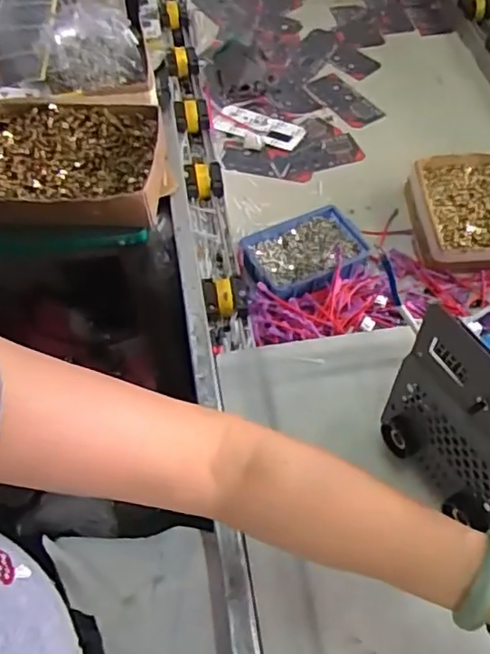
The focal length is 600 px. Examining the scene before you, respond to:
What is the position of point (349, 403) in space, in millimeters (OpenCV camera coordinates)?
(106, 78, 603)

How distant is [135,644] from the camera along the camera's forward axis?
0.538 metres

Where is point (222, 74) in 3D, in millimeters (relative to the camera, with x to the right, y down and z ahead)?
(-38, -447, 1087)

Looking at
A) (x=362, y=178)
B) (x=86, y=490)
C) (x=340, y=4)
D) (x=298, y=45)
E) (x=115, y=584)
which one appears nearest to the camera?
(x=86, y=490)

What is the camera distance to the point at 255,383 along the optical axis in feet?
2.060

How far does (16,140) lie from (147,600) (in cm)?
56.1

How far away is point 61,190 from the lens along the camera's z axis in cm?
72.7

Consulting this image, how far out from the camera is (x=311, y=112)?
1.032 meters

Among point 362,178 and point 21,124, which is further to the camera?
point 362,178

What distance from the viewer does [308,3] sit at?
124.7 centimetres

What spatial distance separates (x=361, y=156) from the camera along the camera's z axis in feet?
3.145

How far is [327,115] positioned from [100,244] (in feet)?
1.593

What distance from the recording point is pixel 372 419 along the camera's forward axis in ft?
1.930

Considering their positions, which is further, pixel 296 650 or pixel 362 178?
pixel 362 178

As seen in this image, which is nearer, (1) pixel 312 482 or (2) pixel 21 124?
(1) pixel 312 482

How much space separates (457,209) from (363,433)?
0.416 meters

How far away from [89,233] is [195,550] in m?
0.400

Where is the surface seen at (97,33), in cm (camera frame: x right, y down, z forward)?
(-20.3, -40.5, 86.0)

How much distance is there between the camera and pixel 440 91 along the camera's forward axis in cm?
106.2

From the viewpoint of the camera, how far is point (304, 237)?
0.802 m

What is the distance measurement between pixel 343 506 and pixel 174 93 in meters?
0.777

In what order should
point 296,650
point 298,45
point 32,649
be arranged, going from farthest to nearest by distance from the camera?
1. point 298,45
2. point 296,650
3. point 32,649

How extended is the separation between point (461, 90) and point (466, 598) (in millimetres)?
942
